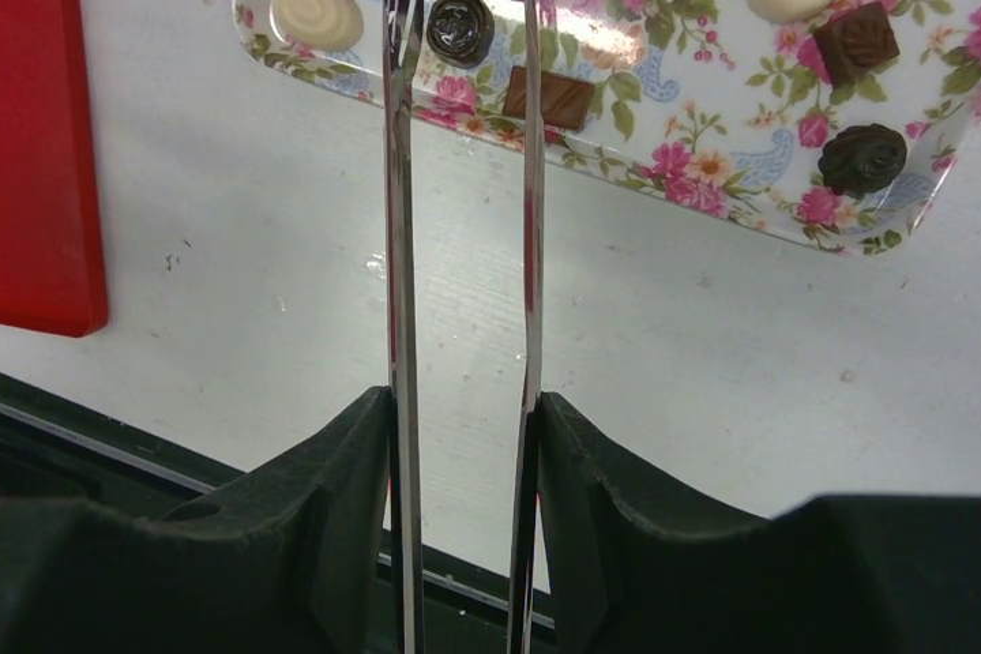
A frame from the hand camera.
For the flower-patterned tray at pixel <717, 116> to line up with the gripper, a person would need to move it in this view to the left.
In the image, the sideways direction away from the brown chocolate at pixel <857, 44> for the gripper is left.
